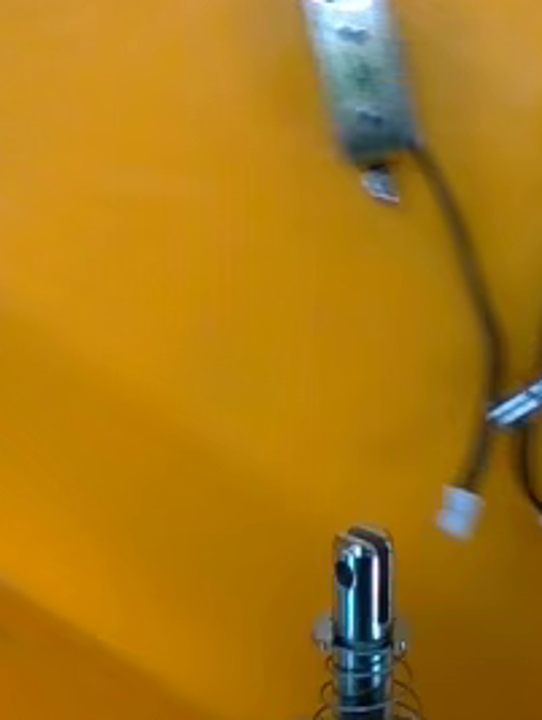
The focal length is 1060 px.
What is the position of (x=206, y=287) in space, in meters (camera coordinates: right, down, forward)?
(-0.013, -0.015, 0.216)

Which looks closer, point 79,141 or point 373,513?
point 79,141

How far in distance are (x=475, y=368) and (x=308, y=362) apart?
3.5cm

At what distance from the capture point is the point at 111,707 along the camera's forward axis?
0.238 m

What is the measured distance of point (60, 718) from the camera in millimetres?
227

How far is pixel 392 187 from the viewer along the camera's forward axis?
0.675 feet

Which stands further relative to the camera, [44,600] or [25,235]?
[44,600]

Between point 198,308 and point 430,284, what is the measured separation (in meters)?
0.047

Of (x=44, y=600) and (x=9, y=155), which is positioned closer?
(x=9, y=155)

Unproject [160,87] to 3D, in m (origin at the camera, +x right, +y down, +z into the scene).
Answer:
(-0.021, -0.052, 0.203)

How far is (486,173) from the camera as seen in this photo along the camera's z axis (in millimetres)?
204

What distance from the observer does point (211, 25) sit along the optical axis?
199 mm

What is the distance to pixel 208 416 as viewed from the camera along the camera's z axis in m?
0.225

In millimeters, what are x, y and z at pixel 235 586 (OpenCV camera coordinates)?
(-7, 50, 238)

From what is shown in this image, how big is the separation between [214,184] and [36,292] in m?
0.043

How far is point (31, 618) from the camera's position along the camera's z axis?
241 millimetres

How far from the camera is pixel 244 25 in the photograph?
0.198m

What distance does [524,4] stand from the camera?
0.193 metres

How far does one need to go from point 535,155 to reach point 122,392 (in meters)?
0.097
